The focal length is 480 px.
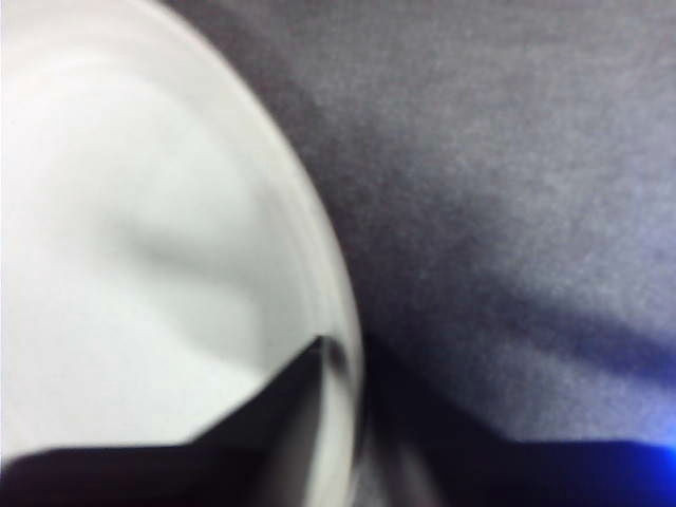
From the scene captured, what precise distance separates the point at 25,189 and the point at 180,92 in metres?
0.068

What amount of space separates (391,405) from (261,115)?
0.284 feet

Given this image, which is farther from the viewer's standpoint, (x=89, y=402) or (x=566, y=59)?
(x=89, y=402)

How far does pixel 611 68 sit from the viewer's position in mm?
103

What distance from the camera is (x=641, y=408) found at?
0.115 meters

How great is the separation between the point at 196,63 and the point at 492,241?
95mm

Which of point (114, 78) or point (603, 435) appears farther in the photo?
point (114, 78)

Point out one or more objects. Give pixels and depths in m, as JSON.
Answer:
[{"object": "plate", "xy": [138, 233], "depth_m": 0.150}]

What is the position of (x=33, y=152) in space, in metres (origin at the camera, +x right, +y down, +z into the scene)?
(-0.103, -0.034, 0.160)

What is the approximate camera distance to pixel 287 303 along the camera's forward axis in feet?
0.450

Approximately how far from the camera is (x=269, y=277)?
13.8 centimetres

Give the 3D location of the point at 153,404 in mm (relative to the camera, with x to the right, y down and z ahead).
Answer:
(-62, 48, 155)

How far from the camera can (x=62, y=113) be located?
154 mm

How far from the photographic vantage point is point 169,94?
0.141m

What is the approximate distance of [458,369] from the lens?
131mm

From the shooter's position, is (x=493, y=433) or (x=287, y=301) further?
(x=287, y=301)

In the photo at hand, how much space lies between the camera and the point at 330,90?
12.9 cm

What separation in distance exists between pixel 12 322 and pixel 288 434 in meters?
0.140
